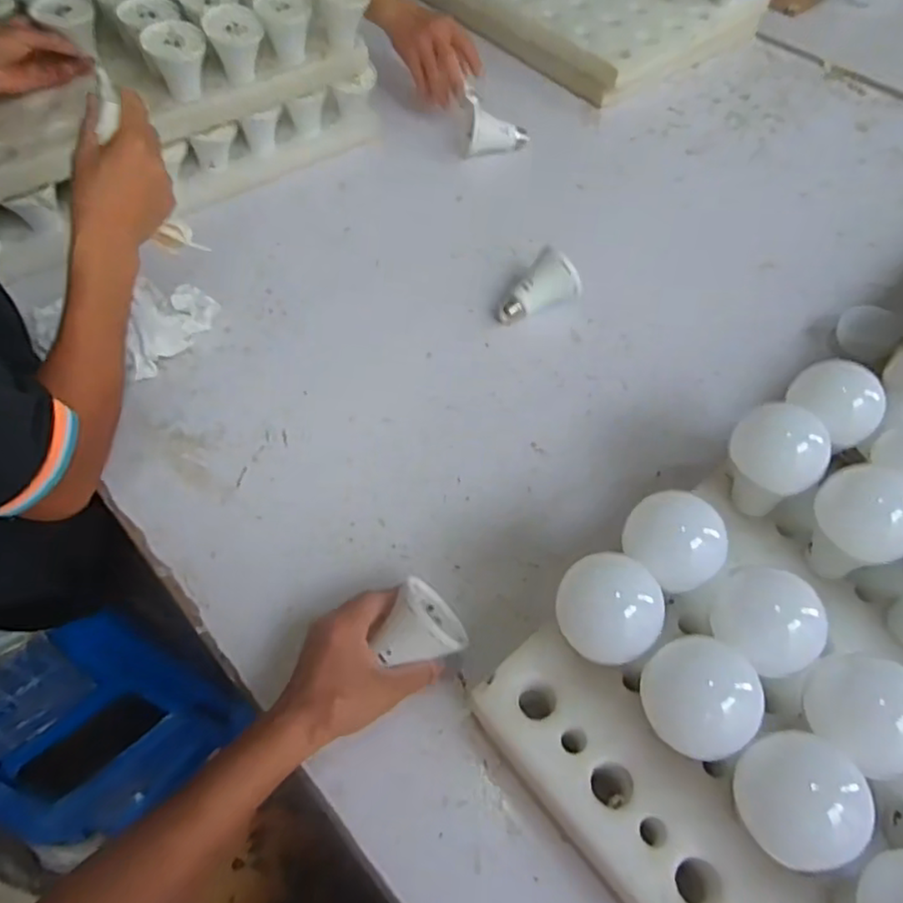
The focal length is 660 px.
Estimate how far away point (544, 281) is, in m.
0.705
